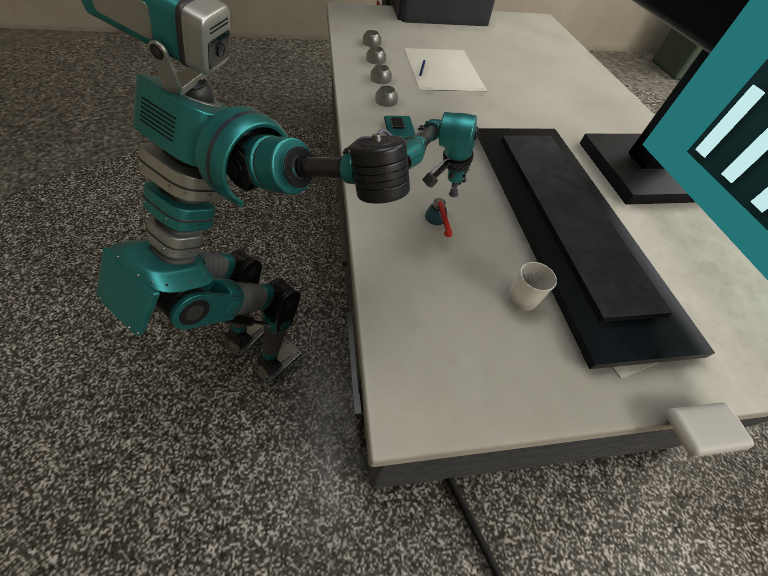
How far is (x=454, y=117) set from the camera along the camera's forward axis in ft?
2.433

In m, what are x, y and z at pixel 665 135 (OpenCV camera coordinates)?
(0.800, -0.433, 1.006)

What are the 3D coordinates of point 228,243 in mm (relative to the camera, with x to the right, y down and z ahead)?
(-846, -242, 1926)

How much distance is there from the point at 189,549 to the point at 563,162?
1.768 meters

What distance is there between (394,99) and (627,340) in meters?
1.139

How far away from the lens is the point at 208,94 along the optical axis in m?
0.736

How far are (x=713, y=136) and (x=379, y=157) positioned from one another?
90.5cm

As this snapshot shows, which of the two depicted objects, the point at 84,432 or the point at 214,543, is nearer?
the point at 214,543

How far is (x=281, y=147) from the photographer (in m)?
0.628

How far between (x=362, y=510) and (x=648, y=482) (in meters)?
1.127

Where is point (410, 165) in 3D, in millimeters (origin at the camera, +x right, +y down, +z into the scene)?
(45, -208, 600)

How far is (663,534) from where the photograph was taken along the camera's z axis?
4.254 feet

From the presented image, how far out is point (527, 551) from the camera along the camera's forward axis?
1.234 meters

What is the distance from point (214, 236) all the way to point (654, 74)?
4572 mm

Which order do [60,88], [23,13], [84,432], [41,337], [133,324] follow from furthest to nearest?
[23,13] → [60,88] → [41,337] → [84,432] → [133,324]

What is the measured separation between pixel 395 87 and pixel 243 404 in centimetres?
145.1

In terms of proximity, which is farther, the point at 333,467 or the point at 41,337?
the point at 41,337

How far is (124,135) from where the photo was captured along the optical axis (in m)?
2.399

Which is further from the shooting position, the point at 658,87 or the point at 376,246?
the point at 658,87

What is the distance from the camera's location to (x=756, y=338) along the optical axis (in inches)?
34.61

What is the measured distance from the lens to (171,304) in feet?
2.841

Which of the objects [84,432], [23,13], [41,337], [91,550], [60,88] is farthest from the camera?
[23,13]

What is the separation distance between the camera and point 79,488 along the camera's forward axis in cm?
123.7
